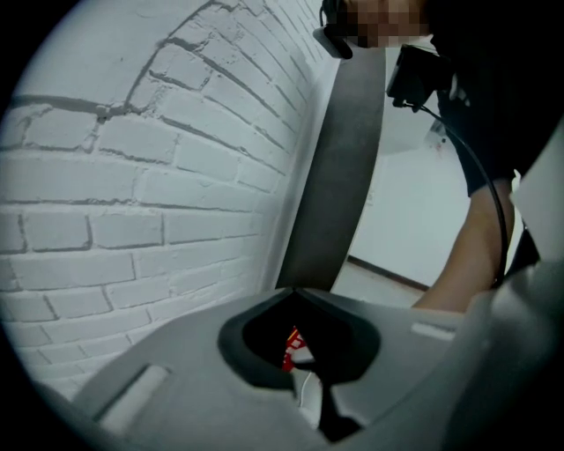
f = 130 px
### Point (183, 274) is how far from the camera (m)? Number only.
0.218

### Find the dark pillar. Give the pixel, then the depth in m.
(339, 168), 0.376 m

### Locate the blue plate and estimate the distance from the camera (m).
Not in view.

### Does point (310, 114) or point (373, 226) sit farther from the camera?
point (373, 226)

